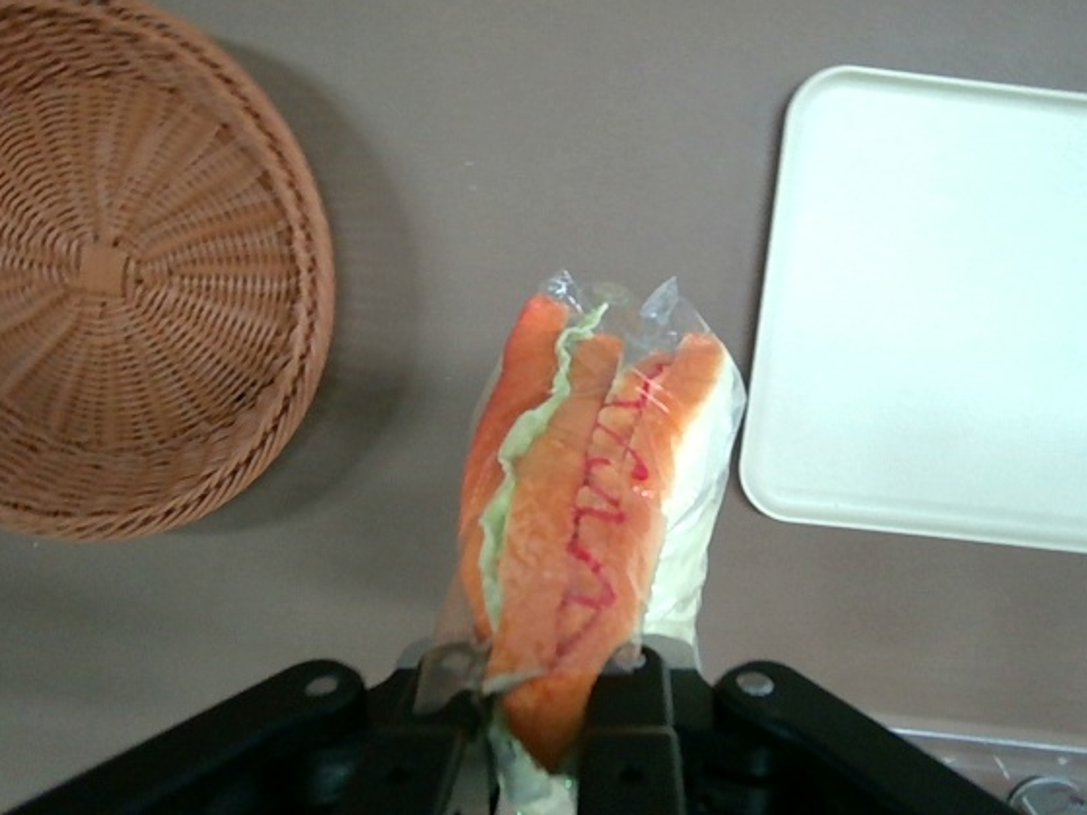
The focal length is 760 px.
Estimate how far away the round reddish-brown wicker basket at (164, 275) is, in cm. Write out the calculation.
Actual size ≈ 26.7 cm
Edge pixels: (164, 14), (164, 528)
Size in pixels = 528 - 14 = 514 px
Depth = focal length × actual size / size in pixels = 760 × 26.7 / 514 = 39.5 cm
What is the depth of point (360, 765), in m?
0.086
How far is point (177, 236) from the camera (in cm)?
42.6
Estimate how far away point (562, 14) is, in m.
0.425
